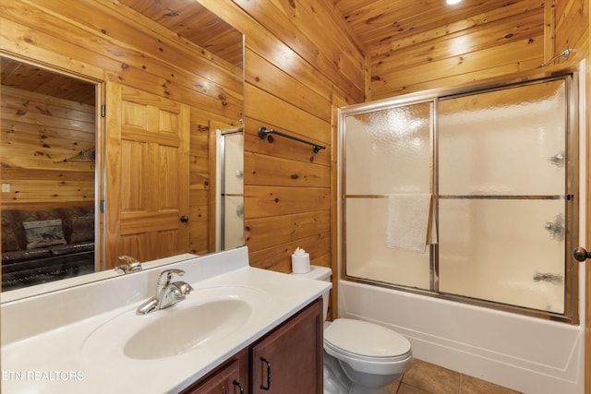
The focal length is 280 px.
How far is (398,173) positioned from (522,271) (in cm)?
95

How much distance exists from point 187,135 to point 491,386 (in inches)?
85.8

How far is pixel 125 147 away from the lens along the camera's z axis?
2.96 ft

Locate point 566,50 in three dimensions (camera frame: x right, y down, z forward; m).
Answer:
(1.69, -0.91, 1.74)

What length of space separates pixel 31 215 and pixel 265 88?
3.66ft

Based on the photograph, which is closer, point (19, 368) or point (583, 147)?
point (19, 368)

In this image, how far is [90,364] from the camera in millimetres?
592

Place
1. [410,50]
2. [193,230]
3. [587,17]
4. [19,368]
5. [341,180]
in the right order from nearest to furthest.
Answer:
[19,368] → [193,230] → [587,17] → [341,180] → [410,50]

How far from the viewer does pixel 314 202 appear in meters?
1.92

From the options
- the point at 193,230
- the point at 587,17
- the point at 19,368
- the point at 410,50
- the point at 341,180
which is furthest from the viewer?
the point at 410,50

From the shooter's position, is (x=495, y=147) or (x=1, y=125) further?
(x=495, y=147)

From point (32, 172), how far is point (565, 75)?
238cm

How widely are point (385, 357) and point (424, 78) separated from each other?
2.39 m

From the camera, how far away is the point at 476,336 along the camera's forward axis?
175 centimetres

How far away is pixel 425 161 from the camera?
193 centimetres

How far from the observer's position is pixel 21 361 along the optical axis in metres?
0.60

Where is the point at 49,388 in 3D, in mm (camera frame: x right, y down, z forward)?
(-454, 354, 517)

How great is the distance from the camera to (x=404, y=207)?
76.3 inches

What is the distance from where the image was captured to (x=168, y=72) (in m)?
1.04

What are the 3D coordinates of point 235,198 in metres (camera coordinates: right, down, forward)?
(-0.29, 0.01, 1.33)

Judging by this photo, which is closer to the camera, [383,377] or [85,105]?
[85,105]

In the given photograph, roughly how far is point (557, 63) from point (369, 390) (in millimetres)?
2539

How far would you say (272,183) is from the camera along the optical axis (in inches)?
60.5
